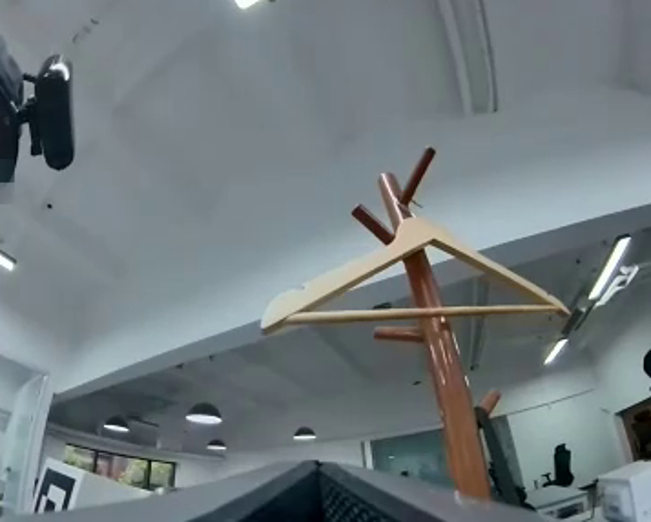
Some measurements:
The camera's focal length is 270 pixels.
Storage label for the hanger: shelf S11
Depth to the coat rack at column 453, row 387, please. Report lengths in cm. The coat rack at column 453, row 387 appears at a camera distance of 22 cm.
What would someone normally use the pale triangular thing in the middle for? It is a hanger, normally used for hanging up clothes so they keep their shape.
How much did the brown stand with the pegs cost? I can't tell its price from the photo.
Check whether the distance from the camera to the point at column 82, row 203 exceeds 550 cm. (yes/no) no
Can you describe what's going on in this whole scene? The view looks up at an indoor space with a pale ceiling, dome-shaped lamps and bright strip lights. A light wooden hanger hangs on a glossy reddish-brown coat stand, with windows in the background and a dark grey shape along the bottom edge.
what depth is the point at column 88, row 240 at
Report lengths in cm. From where the picture was taken, the point at column 88, row 240 is about 262 cm away.
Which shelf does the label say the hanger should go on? Shelf S11.
